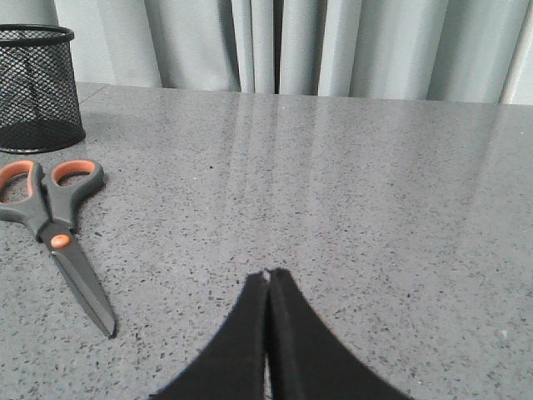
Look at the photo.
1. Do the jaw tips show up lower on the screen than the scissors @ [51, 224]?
yes
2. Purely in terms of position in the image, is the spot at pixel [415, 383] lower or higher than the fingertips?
lower
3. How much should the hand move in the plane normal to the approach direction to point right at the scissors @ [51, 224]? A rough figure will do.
14 cm left / 4 cm down
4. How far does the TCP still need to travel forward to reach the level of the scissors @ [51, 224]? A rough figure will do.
about 14 cm
